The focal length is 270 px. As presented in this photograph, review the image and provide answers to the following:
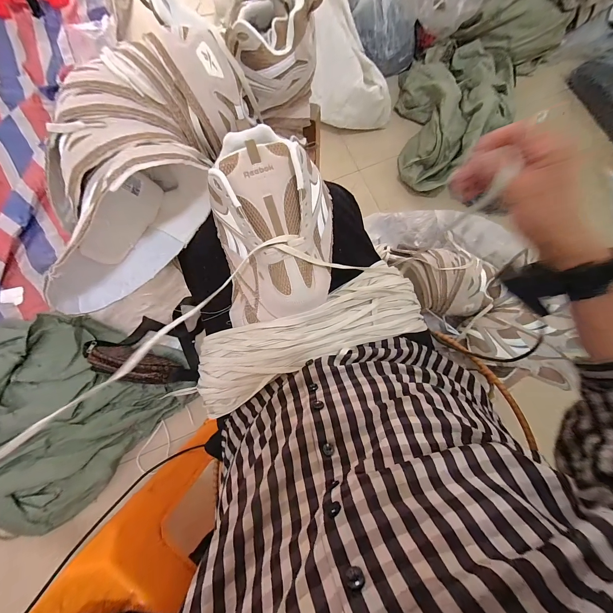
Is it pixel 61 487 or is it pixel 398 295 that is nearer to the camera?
pixel 398 295

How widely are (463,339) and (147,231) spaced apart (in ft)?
2.115

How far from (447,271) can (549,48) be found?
1.150m

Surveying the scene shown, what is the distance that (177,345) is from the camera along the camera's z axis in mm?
854

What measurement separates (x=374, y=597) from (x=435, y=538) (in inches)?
1.99

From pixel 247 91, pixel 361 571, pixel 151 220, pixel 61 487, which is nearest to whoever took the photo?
pixel 361 571

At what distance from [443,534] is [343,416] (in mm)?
118

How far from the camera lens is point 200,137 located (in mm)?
349

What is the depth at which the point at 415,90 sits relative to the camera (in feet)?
3.160

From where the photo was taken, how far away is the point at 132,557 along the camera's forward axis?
1.128 ft

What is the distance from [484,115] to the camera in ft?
2.717

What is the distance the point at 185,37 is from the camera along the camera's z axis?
316mm

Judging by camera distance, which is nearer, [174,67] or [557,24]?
[174,67]

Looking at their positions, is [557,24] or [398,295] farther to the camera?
[557,24]

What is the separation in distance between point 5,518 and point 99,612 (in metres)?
0.819

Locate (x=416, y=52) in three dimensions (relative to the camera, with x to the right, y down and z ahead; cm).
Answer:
(41.2, -95.6, 100.9)

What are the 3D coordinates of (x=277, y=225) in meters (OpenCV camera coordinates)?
(-0.035, -0.098, 0.325)

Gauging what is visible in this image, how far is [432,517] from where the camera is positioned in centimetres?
18.1

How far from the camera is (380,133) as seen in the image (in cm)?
99.5

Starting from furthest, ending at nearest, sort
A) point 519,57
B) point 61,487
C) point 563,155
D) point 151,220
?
1. point 519,57
2. point 563,155
3. point 61,487
4. point 151,220

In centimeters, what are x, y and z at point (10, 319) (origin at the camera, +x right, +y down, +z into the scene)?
(-99.6, 4.2, 90.2)

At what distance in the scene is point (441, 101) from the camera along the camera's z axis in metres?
0.878

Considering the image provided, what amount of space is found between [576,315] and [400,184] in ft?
2.568
